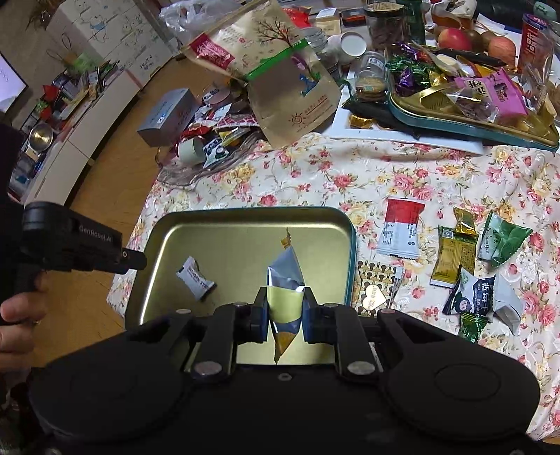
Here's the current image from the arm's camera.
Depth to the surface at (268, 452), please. 1.3 inches
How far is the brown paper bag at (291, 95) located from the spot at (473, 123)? 10.4 inches
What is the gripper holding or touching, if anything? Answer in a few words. A shiny, slim packet
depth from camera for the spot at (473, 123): 10.2 inches
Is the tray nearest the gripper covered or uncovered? It is uncovered, with its inside in plain view.
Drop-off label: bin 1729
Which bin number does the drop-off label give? Bin 1729
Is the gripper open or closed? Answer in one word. Closed
